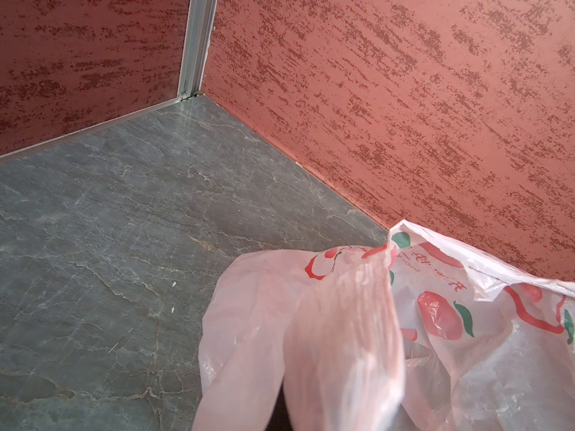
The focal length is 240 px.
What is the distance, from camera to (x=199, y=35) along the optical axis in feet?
1.66

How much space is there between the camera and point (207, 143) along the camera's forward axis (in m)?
0.48

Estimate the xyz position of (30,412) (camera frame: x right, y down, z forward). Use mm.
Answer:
(-200, 145, 208)

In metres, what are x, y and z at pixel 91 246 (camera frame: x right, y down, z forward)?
(-0.221, 0.033, 0.296)

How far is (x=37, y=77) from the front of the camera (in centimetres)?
34.2

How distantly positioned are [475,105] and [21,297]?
64.4 centimetres

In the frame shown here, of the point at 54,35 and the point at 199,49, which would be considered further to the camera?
the point at 199,49

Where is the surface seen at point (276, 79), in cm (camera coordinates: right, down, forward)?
(-2.1, -27.0, 51.8)

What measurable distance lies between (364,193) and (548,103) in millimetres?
341

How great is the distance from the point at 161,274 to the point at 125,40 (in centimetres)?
36.4

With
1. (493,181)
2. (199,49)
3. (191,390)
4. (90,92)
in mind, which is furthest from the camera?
(199,49)

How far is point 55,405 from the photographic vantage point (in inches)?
8.47

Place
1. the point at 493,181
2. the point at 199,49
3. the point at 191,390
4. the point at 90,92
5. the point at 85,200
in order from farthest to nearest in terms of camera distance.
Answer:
the point at 199,49 → the point at 493,181 → the point at 90,92 → the point at 85,200 → the point at 191,390

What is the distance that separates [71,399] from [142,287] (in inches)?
3.93

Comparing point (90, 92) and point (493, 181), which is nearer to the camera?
point (90, 92)

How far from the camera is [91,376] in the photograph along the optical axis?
233 millimetres

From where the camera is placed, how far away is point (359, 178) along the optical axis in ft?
1.84

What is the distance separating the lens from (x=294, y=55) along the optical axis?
478mm

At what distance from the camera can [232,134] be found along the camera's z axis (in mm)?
530

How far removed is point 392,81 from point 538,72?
0.21 metres

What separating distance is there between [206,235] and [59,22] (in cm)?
30.5

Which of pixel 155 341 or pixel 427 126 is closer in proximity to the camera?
pixel 155 341

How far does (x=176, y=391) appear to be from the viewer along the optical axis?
249 mm
